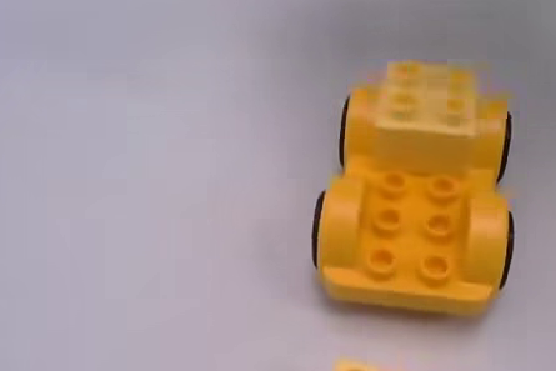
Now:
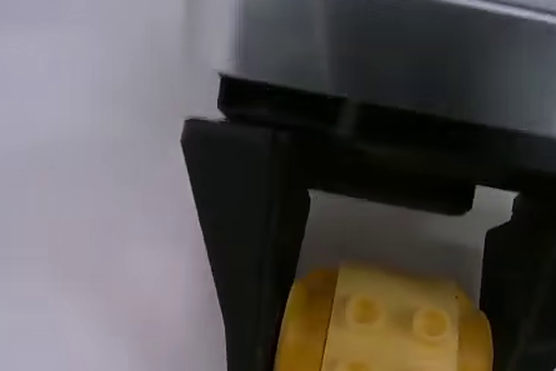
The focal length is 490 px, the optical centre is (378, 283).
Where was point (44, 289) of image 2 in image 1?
[186, 144]
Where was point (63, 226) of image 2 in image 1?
[192, 108]
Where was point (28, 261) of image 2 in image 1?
[172, 129]
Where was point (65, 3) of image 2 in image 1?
out of view
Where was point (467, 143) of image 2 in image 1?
out of view
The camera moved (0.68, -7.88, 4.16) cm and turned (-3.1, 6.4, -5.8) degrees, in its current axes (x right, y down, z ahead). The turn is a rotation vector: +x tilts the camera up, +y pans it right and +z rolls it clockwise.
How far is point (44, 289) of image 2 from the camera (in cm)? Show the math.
Same point in image 1: (186, 144)
Lens distortion: small
Corrected for the turn = (186, 144) rotated by (3.1, -6.4, 5.8) degrees = (133, 84)
Parallax in y = 84 - 289 = -205 px
Pixels from centre = 84 - 283 = -199 px
Depth = (focal length * move down - pixels from centre * move ahead) / parallax = (490 * (-7.88) - (-199) * 4.16) / (-205) = (-3861.2 - (-827.84)) / (-205) = -3033.36 / (-205) = 14.8 cm
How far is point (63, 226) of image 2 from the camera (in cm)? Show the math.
Same point in image 1: (192, 108)
Lens distortion: small
Corrected for the turn = (192, 108) rotated by (3.1, -6.4, 5.8) degrees = (143, 46)
Parallax in y = 46 - 226 = -180 px
Pixels from centre = 46 - 283 = -237 px
Depth = (focal length * move down - pixels from centre * move ahead) / parallax = (490 * (-7.88) - (-237) * 4.16) / (-180) = (-3861.2 - (-985.92)) / (-180) = -2875.28 / (-180) = 16.0 cm
